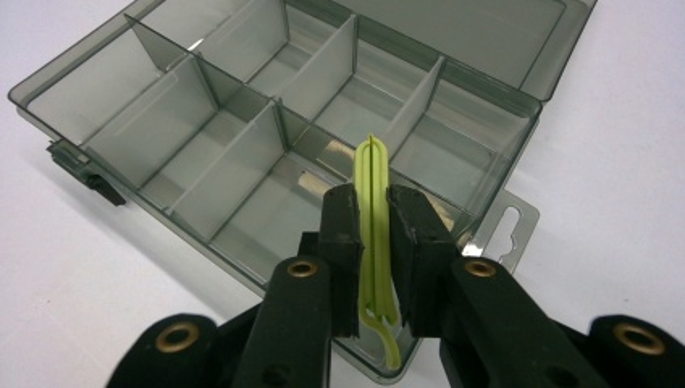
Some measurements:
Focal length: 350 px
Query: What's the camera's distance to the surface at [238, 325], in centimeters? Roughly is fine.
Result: Roughly 7 centimeters from the viewpoint.
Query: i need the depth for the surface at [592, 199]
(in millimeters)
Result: It's about 176 millimeters away.
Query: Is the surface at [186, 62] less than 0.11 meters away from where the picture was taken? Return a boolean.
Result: false
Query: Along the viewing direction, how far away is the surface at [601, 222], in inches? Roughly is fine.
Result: Depth: 7 inches.
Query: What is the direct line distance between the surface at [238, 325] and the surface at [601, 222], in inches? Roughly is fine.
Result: Around 7 inches.
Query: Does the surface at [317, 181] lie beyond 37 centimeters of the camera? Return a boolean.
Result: false
